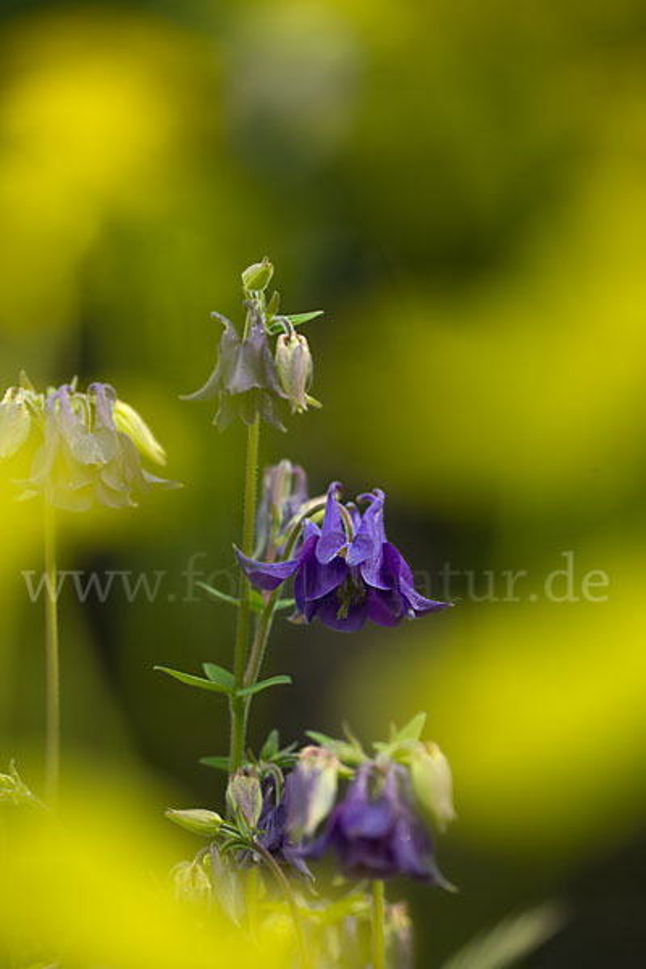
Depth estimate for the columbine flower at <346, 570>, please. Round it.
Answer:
I'd say 38 centimeters.
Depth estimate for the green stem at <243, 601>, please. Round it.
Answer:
I'd say 40 centimeters.
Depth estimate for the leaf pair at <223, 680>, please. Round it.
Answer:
I'd say 40 centimeters.
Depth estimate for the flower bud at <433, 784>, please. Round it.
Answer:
I'd say 33 centimeters.
